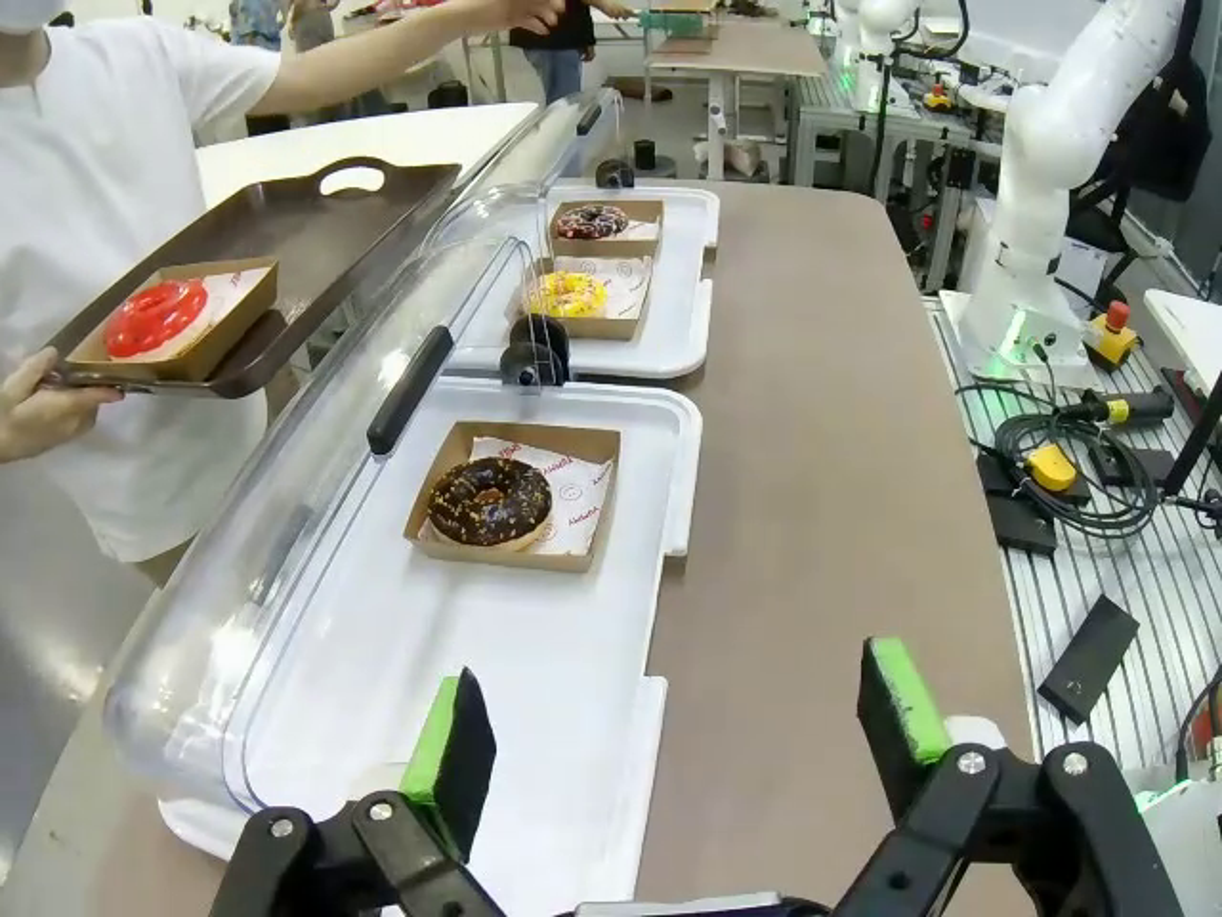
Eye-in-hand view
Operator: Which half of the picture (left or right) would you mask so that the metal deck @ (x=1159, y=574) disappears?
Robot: right
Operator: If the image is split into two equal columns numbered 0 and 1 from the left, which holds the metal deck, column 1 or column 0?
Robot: column 1
